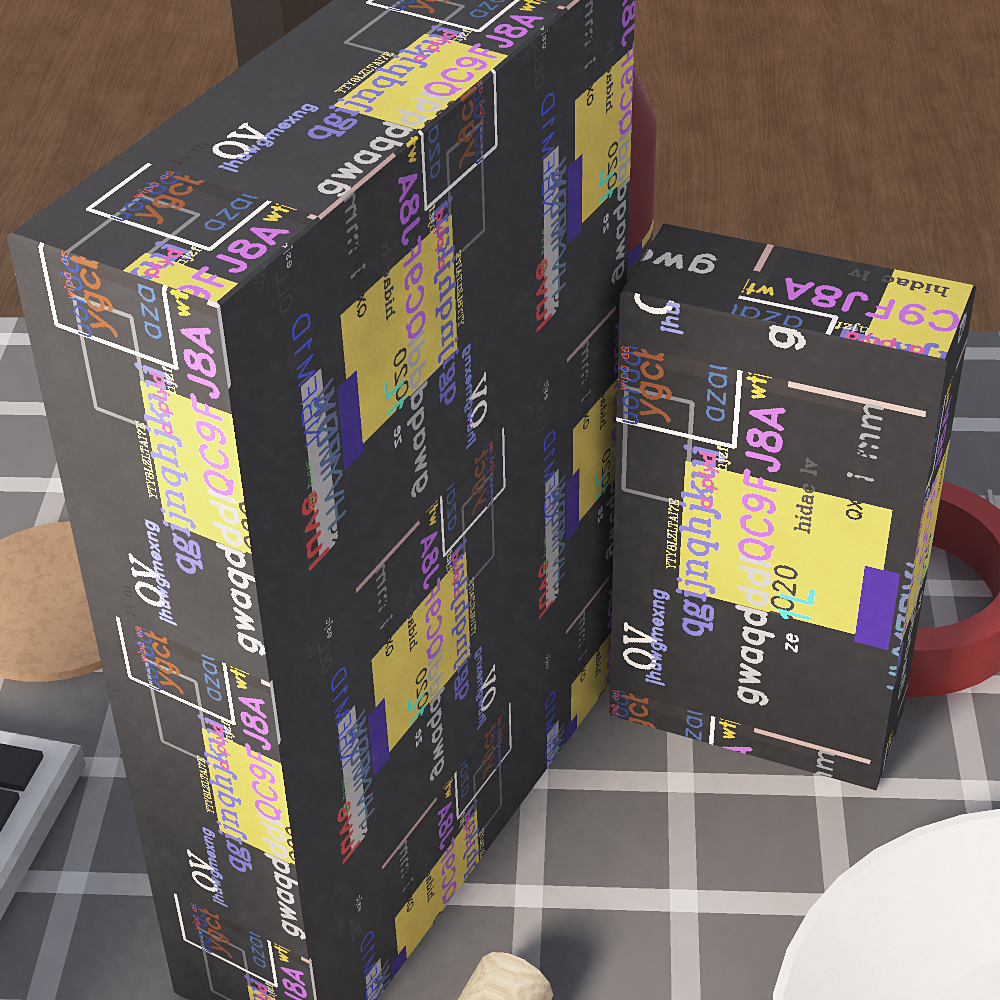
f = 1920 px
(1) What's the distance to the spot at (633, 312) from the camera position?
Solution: I'd say 0.573 meters.
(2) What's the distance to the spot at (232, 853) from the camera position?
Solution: I'd say 0.532 meters.
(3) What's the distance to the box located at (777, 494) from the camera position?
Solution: I'd say 0.595 meters.
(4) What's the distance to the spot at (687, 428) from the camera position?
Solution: I'd say 0.593 meters.
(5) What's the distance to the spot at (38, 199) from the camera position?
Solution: I'd say 2.426 meters.
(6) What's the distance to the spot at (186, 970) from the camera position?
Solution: I'd say 0.591 meters.
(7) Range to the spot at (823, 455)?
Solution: The camera is 0.579 meters from the spot at (823, 455).
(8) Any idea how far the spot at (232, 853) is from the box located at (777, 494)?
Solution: About 0.199 meters.
